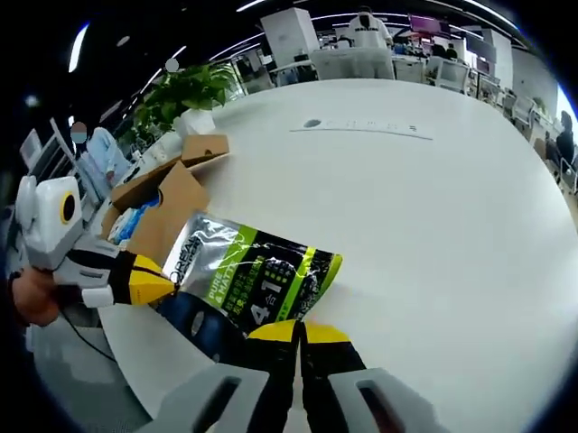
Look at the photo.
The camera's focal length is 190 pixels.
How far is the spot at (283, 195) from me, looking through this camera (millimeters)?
The spot at (283, 195) sits about 246 millimeters away.
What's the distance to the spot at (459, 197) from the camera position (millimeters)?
I'd say 170 millimeters.
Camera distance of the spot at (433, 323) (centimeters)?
It's roughly 11.3 centimeters from the lens.
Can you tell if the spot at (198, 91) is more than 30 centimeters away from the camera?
yes
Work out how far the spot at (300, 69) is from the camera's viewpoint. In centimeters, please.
309.8 centimeters from the camera.
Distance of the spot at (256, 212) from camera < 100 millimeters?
no
